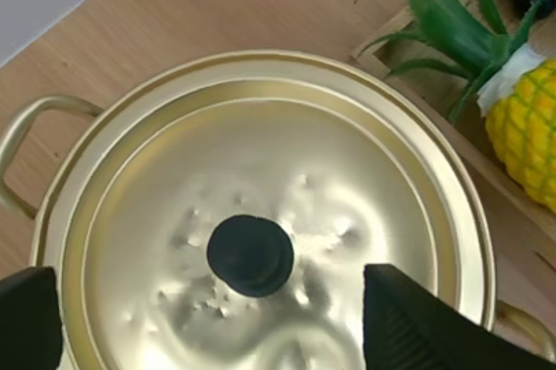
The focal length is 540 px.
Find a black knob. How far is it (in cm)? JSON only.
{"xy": [249, 255], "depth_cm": 17.0}
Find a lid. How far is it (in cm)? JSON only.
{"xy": [212, 369], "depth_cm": 18.8}
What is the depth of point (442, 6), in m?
0.232
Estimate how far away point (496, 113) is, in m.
0.227
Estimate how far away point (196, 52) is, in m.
0.308
